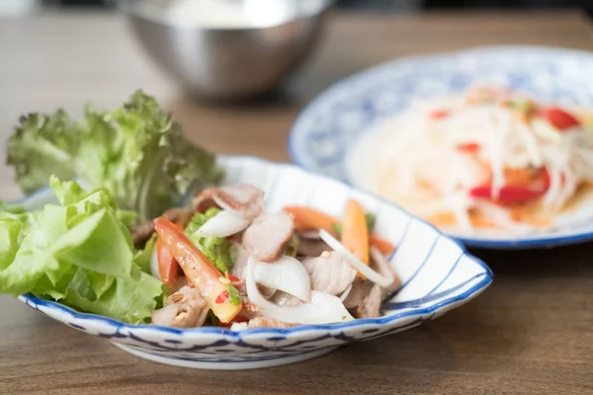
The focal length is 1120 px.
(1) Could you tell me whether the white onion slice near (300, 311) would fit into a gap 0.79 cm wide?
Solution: No.
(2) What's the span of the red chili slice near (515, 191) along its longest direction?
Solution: I make the red chili slice near (515, 191) about 5.0 cm.
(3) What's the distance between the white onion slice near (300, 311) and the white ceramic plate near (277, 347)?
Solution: 3.4 cm
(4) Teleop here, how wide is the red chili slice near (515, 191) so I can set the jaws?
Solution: About 1.2 cm across.
